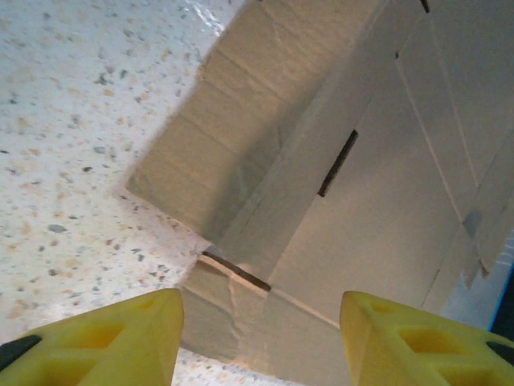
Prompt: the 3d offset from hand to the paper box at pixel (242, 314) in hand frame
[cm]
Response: left 0.9 centimetres / down 4.0 centimetres / forward 3.3 centimetres

